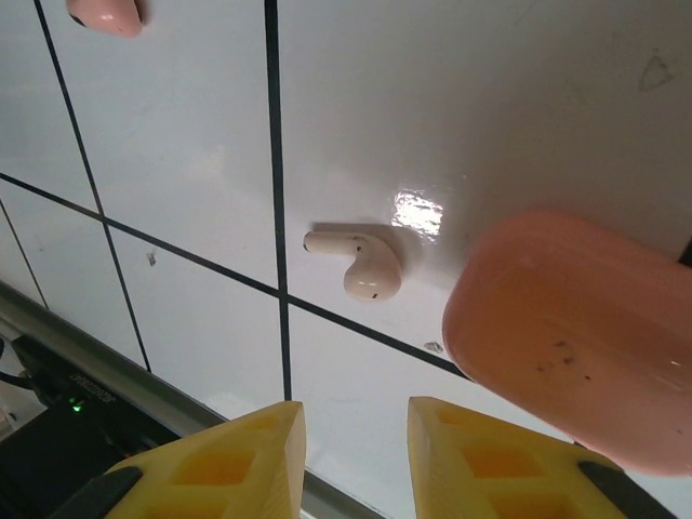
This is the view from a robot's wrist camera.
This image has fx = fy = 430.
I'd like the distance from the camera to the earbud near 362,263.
Somewhere near 117 millimetres.

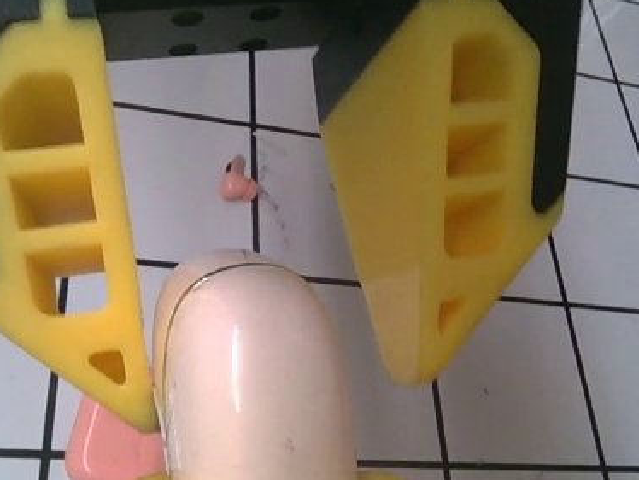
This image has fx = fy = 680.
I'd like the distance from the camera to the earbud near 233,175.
Somewhere near 374 millimetres.

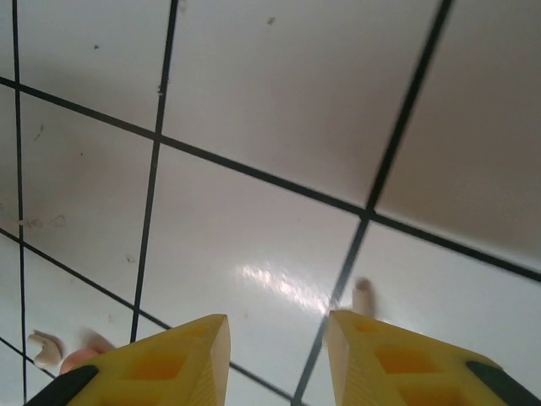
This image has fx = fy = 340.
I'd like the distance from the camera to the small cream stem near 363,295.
Somewhere near 133 millimetres.

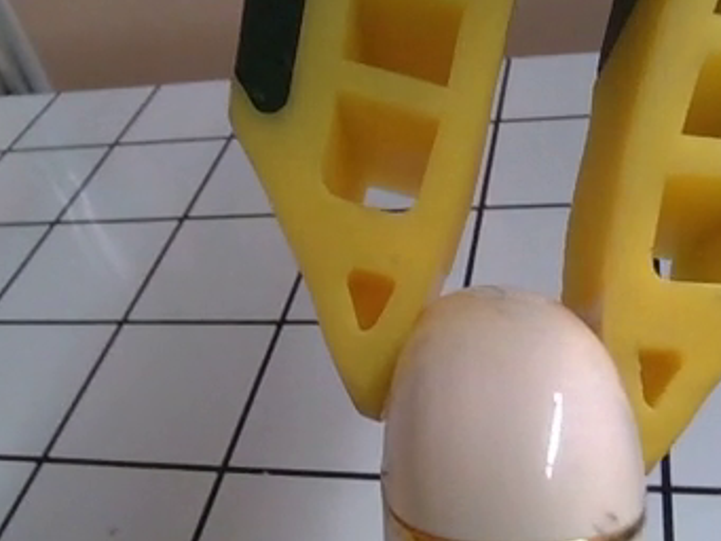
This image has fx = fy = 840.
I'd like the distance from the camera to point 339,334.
Somewhere near 88 millimetres.

